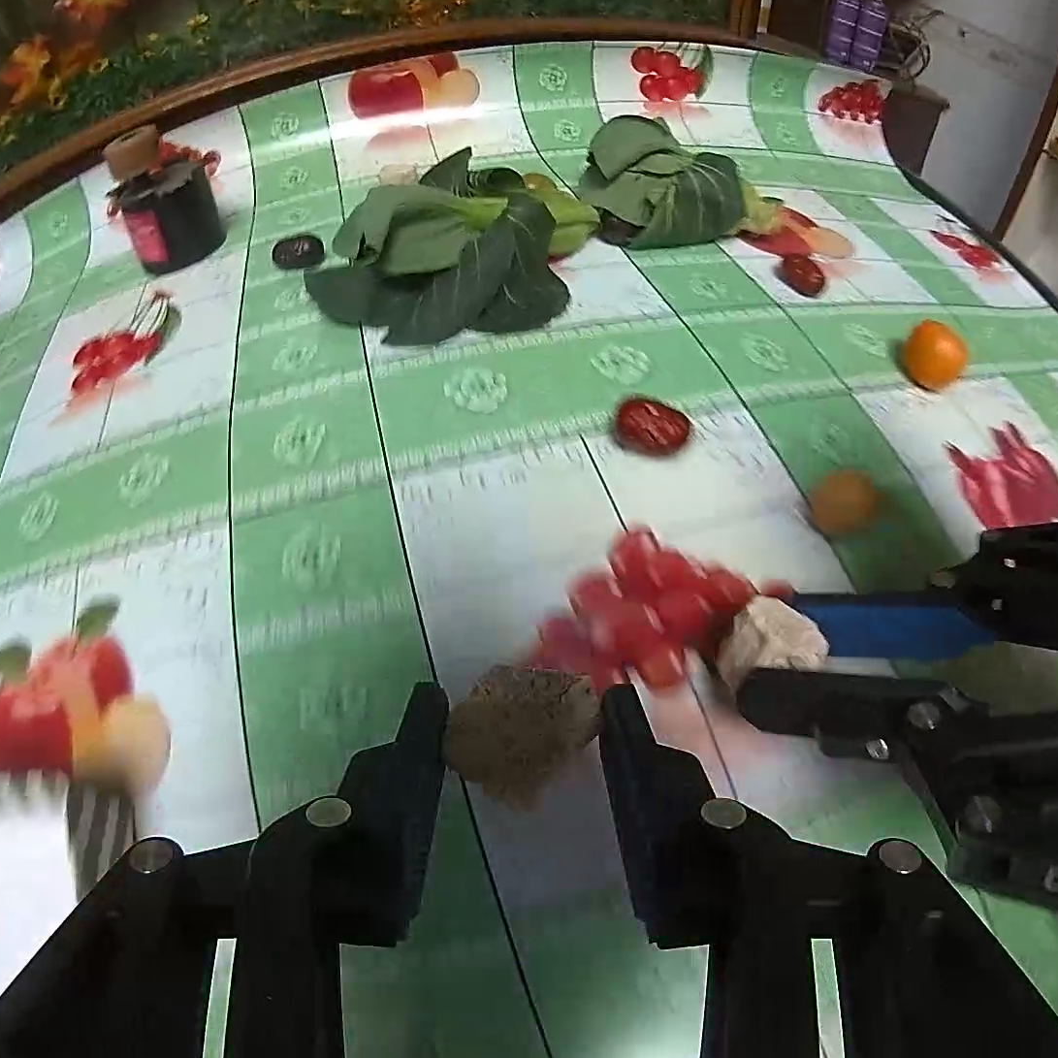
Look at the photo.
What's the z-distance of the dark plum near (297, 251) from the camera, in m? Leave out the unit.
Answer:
0.260
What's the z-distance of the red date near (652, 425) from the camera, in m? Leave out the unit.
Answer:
0.193
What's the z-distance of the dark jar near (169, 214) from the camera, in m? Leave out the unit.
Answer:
0.251
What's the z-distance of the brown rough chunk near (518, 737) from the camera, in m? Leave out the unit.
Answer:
0.110
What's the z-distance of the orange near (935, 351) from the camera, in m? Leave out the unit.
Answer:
0.214
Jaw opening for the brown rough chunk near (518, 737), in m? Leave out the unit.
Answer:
0.029
